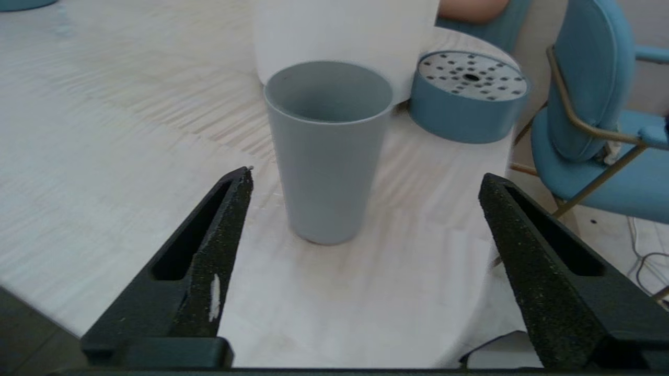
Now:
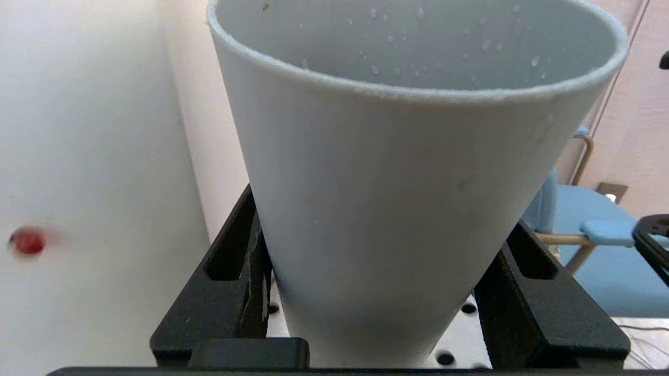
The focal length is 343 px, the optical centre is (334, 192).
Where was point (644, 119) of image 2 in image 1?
out of view
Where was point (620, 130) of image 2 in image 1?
out of view
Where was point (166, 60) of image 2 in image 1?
out of view
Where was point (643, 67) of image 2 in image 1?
out of view
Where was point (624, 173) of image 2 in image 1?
out of view
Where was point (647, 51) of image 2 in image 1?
out of view
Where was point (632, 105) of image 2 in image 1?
out of view
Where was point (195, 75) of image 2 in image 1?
out of view
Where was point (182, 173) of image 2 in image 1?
out of view
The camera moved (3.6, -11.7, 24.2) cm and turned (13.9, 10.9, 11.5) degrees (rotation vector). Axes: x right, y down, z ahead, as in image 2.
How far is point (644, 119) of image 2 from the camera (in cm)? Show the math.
Match in image 1: out of view, so can't triangulate
Depth by eye ≈ 109.9 cm
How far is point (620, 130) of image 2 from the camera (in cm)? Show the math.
Match in image 1: out of view, so can't triangulate
Depth by eye ≈ 111.8 cm
